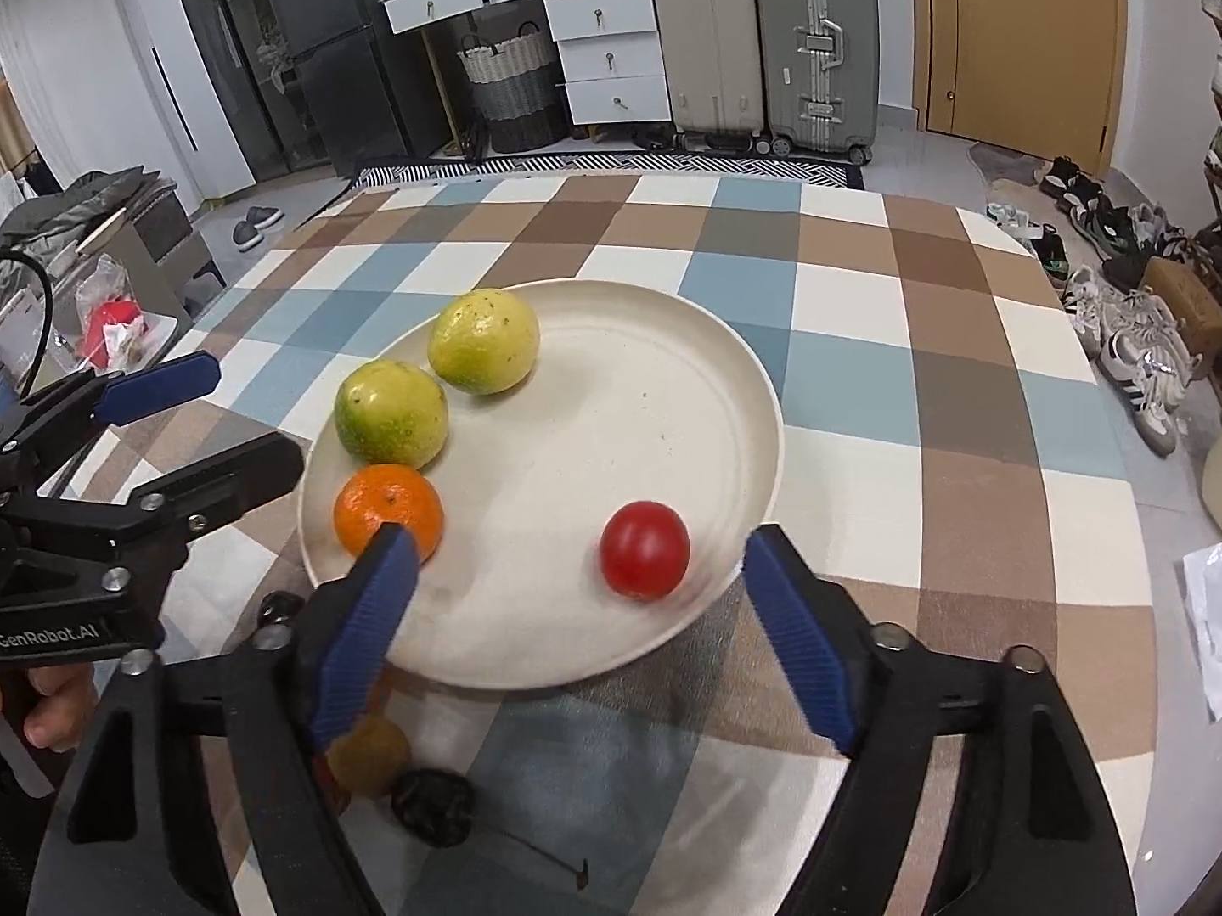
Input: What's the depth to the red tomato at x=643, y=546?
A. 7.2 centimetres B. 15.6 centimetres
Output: B
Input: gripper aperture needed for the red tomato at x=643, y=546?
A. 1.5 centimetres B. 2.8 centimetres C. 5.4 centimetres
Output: B
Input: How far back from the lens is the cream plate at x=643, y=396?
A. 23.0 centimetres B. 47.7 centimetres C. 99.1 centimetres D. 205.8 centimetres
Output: A
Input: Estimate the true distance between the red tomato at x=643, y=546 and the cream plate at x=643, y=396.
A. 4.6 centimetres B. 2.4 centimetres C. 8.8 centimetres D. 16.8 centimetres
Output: C
